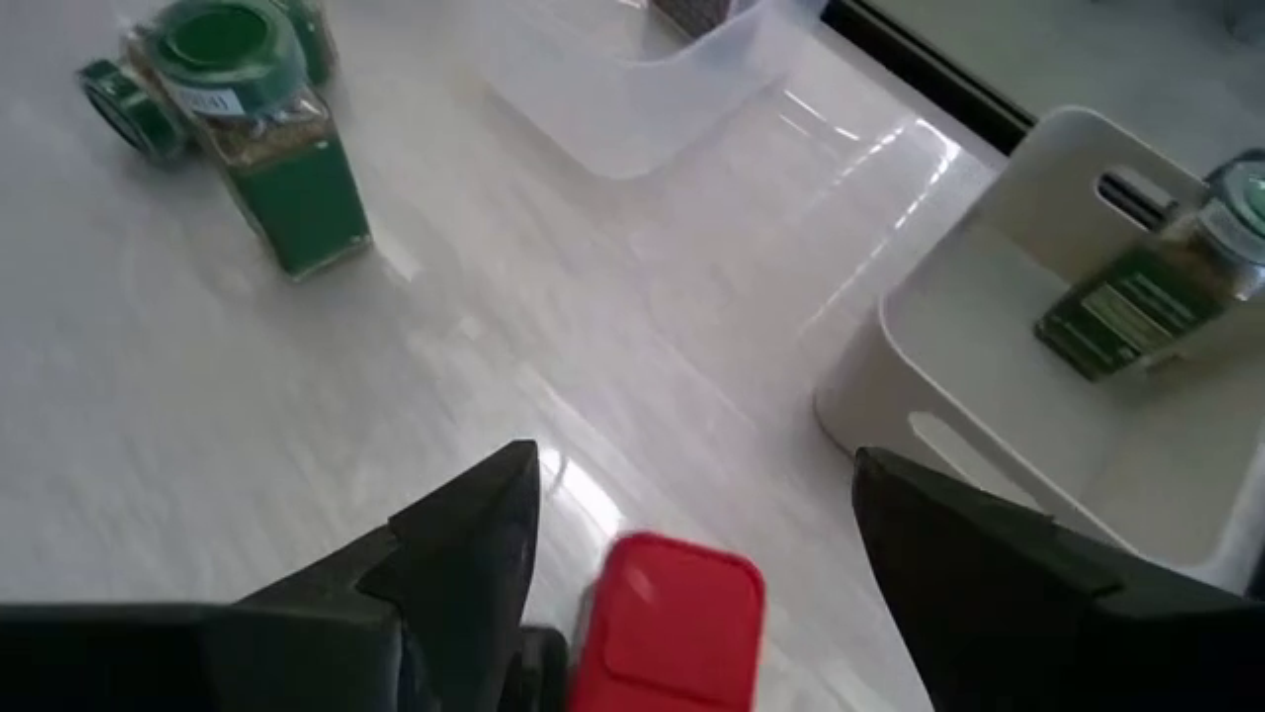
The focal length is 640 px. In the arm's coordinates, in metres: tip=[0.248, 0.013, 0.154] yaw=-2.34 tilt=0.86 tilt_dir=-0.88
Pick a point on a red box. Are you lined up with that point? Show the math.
Red box: at (673, 618)
Spot straight below the gripper: (639, 558)
Gap right in the picture ≈ 0.008 m
Gap up in the picture ≈ -0.016 m
Picture right, in the arm's axes = (cos(yaw), sin(yaw)) = (cos(-2.34), sin(-2.34)) = (-0.696, -0.718)
Picture up, in the arm's axes = (-sin(yaw), cos(yaw)) = (0.718, -0.696)
Move = gap right × picture right + gap up × picture up = 0.008 × (-0.696, -0.718) + (-0.016) × (0.718, -0.696) = (-0.017, 0.005) m
Target = tip + move = (0.248, 0.013) + (-0.017, 0.005) = (0.231, 0.018) m
Length of the move = √((-0.017)² + 0.005²) = 0.018 m
Lined up (within 0.02 m)? 0.018 < 0.02, so yes
